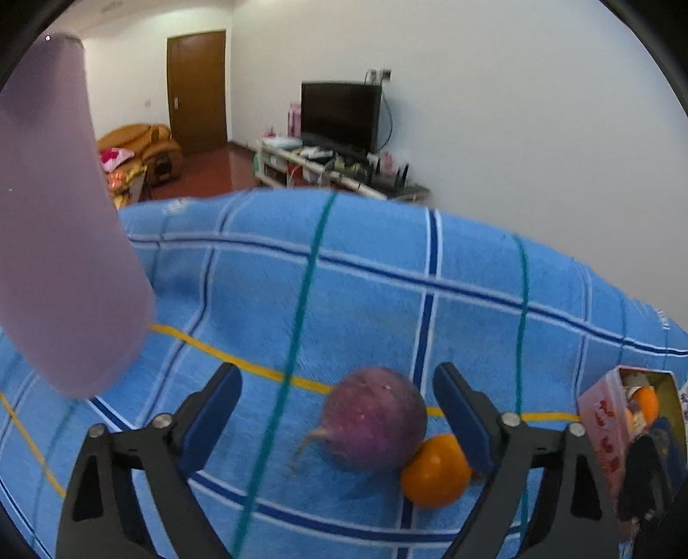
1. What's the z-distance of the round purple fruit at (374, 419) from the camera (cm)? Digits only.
10.3
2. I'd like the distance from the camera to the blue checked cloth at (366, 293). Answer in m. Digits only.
0.174
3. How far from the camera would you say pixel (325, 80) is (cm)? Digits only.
152.4
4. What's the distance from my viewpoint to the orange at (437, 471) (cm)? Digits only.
9.5
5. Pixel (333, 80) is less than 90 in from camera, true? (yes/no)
Yes.
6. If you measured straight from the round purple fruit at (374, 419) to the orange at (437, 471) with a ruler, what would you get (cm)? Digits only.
4.2
